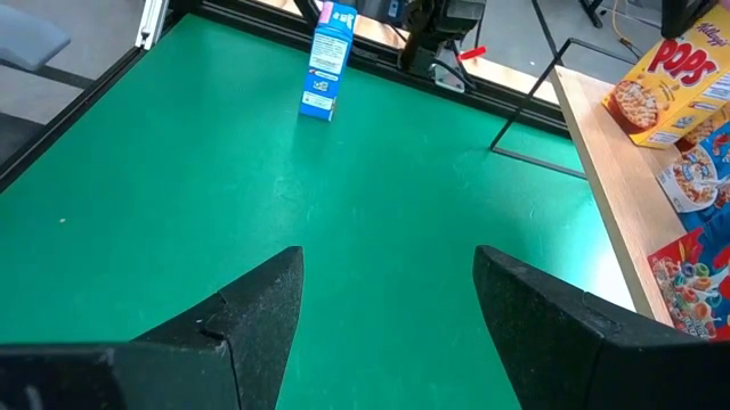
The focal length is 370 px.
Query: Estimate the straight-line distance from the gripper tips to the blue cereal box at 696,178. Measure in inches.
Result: 13.7 in
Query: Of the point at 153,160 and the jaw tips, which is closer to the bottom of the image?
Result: the jaw tips
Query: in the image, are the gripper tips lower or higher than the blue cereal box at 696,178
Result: lower
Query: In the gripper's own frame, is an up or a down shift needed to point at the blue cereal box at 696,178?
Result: down
